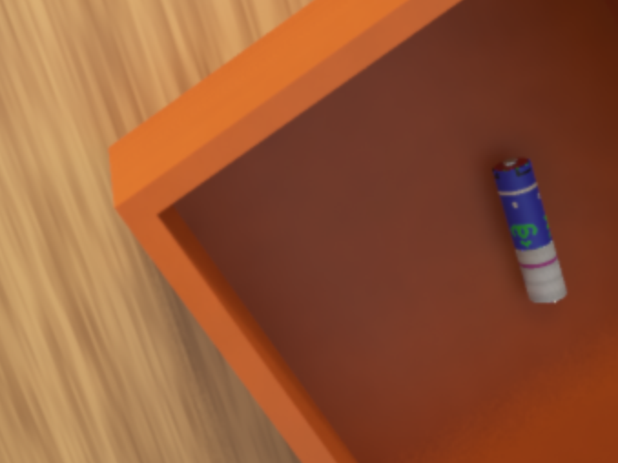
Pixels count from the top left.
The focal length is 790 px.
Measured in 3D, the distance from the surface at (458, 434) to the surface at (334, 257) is 75 mm.
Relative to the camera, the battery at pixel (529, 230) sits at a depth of 253 mm.
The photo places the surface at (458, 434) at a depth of 276 mm.
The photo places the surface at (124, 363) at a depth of 245 mm.
